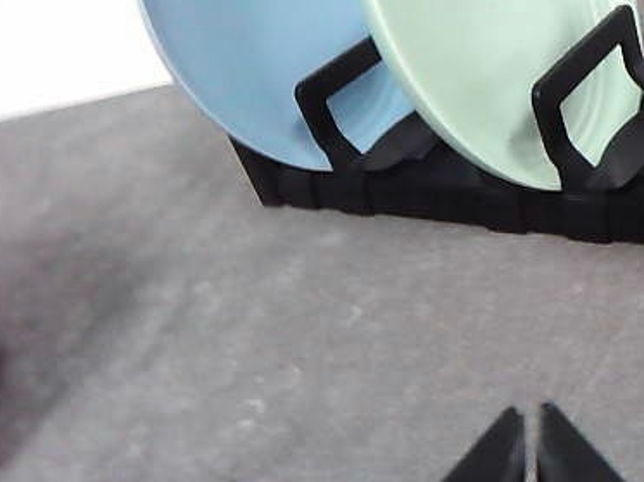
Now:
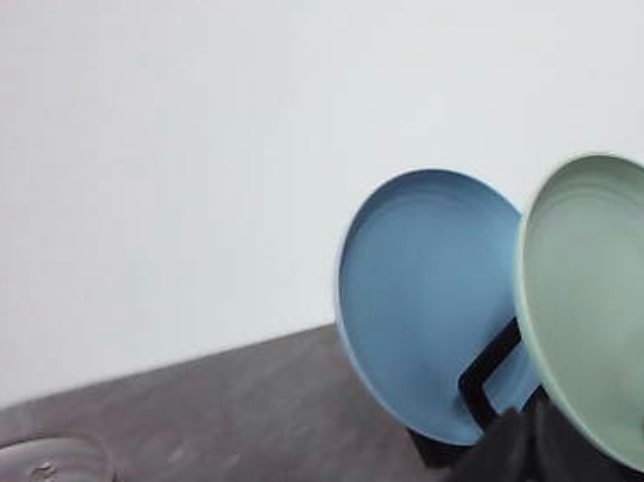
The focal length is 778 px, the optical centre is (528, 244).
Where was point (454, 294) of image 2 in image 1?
[303, 0]
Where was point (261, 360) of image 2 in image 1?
[95, 115]
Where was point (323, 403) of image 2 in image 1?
[158, 152]
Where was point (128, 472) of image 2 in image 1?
out of view
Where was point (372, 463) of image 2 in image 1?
[202, 204]
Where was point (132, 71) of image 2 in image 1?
out of view
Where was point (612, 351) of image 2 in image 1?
[479, 49]
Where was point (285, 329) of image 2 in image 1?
[129, 87]
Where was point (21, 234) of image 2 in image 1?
out of view
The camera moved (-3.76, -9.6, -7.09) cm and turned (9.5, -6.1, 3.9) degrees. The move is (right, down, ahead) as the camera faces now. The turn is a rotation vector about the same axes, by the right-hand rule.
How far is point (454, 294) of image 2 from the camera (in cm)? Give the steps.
Match in image 1: (303, 0)
Lens distortion: small
Corrected for the turn = (303, 0) rotated by (-9.5, 6.1, -3.9) degrees = (386, 152)
Disparity in y = 152 − 294 = -142 px
Pixels from centre = 152 − 244 = -92 px
Depth = (focal length × move down − pixels from centre × move ahead) ÷ disparity = (778 × (-9.6) − (-92) × (-7.09)) ÷ (-142) = (-7468.8 − 652.28) ÷ (-142) = -8121.08 ÷ (-142) = 57.2 cm
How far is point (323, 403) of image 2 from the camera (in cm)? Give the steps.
Match in image 1: (158, 152)
Lens distortion: small
Corrected for the turn = (158, 152) rotated by (-9.5, 6.1, -3.9) degrees = (255, 304)
Disparity in y = 304 − 403 = -99 px
Pixels from centre = 304 − 244 = 60 px
Depth = (focal length × move down − pixels from centre × move ahead) ÷ disparity = (778 × (-9.6) − 60 × (-7.09)) ÷ (-99) = (-7468.8 − (-425.4)) ÷ (-99) = -7043.4 ÷ (-99) = 71.1 cm
